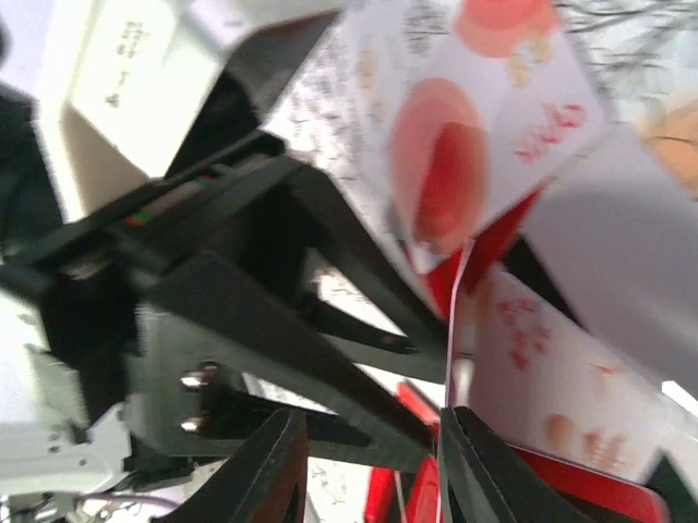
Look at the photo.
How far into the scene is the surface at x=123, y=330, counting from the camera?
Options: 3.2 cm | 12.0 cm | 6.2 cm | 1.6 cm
12.0 cm
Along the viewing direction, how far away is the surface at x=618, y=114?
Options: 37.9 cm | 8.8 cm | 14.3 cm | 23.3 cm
8.8 cm
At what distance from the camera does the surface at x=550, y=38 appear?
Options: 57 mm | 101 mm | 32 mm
101 mm
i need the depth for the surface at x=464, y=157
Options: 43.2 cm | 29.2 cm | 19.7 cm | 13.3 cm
13.3 cm
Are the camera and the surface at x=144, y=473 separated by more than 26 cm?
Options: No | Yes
Yes
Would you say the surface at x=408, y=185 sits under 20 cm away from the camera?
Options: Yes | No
Yes
